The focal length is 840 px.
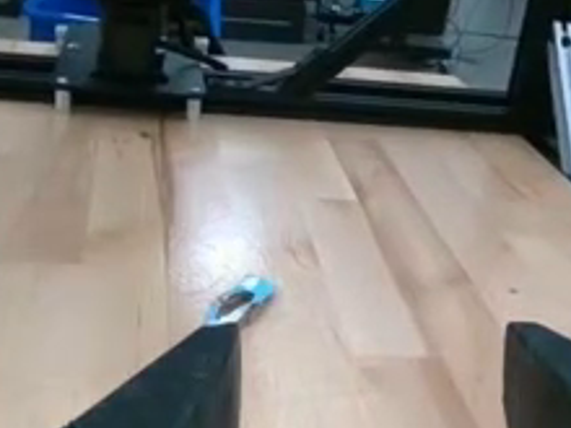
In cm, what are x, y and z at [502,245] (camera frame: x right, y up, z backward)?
(14.4, -2.1, -55.6)

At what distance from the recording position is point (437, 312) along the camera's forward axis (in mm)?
469

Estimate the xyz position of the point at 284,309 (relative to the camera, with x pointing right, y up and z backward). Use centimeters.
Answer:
(0.0, -5.2, -45.3)

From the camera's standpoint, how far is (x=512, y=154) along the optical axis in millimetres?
718

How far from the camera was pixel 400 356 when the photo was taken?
42.6 cm

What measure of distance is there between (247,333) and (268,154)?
24.9 cm

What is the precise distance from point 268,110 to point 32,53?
0.217m

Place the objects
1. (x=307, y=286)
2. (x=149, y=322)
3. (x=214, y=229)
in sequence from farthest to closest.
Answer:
(x=214, y=229) → (x=307, y=286) → (x=149, y=322)

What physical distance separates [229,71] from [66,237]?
307mm

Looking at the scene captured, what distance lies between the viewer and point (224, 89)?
0.723 m

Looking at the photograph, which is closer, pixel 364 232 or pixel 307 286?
pixel 307 286

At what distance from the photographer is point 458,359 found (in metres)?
0.430

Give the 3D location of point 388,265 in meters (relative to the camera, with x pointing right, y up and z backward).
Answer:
(0.063, -0.032, -0.514)

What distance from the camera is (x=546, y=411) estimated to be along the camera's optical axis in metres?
0.090

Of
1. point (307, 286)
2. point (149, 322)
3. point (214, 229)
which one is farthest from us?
point (214, 229)

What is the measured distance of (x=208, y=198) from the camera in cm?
57.1

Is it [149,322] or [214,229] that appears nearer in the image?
[149,322]

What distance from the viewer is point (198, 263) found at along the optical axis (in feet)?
1.599

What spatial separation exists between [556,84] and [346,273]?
1.100 feet

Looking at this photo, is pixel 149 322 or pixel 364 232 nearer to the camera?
pixel 149 322

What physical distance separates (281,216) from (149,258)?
0.106 metres

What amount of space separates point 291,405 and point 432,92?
480 mm

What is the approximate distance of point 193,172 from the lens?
1.985ft
